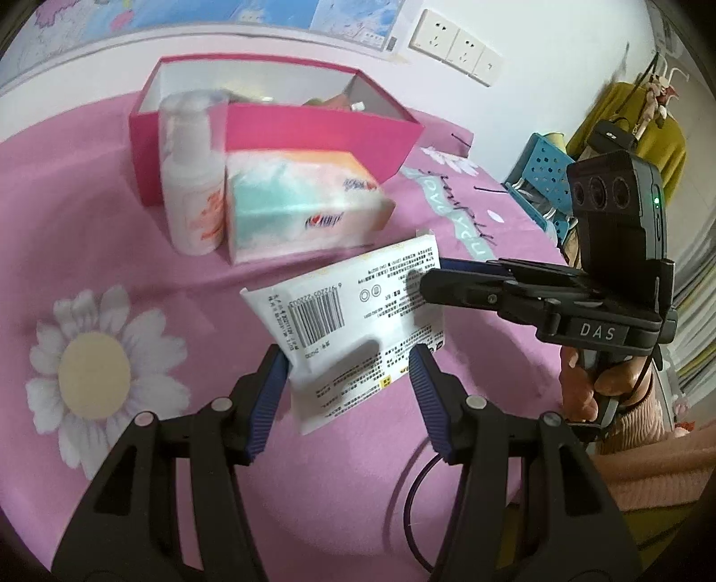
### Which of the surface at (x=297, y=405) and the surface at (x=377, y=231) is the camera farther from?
the surface at (x=377, y=231)

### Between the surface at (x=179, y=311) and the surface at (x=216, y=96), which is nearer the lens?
the surface at (x=216, y=96)

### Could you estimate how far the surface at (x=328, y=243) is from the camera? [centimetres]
21.4 cm

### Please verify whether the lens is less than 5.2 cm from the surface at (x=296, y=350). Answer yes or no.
no

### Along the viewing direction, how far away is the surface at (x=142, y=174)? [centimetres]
16.8 cm

